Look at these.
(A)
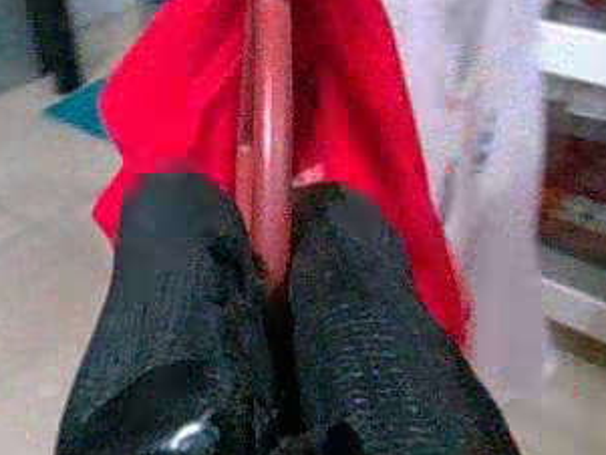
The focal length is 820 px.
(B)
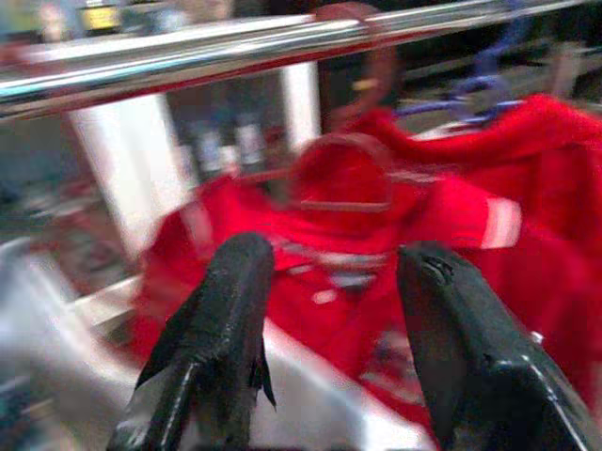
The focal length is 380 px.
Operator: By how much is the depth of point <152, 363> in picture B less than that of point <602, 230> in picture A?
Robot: 112.6 cm.
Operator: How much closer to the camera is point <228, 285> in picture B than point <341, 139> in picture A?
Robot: 6.8 cm.
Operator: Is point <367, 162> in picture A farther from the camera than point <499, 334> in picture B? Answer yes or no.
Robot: Yes.
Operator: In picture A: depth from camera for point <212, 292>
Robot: 7.0 cm.
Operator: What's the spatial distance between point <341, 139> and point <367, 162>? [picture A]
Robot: 0.6 cm.
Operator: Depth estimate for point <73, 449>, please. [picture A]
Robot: 6.3 cm.
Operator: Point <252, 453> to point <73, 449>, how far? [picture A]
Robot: 1.4 cm.
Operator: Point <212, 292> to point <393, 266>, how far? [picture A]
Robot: 2.0 cm.
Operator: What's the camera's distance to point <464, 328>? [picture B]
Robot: 6.5 cm.
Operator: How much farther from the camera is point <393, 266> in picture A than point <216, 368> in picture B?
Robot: 2.1 cm.
